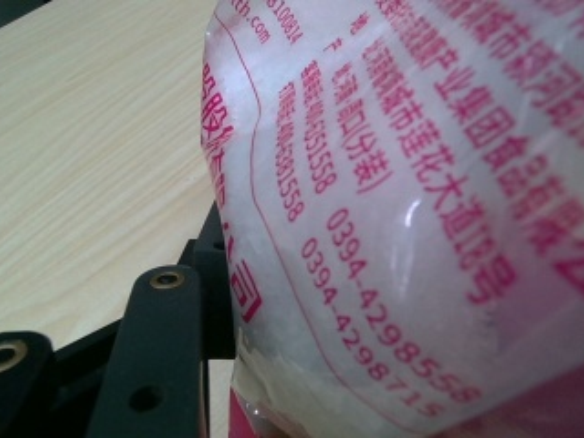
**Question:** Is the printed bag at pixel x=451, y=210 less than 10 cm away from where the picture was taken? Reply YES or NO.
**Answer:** YES.

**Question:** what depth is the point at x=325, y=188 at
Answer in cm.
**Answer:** ~6.5 cm.

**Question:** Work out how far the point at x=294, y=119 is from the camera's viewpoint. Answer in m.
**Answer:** ~0.076 m.

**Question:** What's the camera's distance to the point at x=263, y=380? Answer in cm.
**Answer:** ~8.1 cm.

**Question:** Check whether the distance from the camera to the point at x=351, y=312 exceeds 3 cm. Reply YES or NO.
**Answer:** YES.

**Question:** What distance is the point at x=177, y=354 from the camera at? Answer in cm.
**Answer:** ~6.2 cm.

